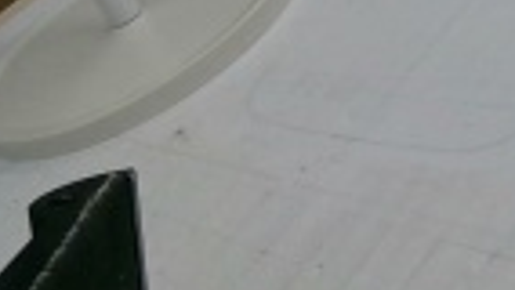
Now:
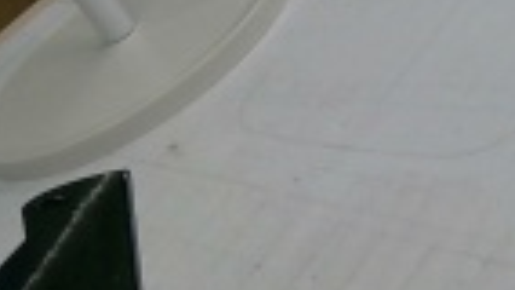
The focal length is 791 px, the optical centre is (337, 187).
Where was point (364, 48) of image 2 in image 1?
[373, 41]
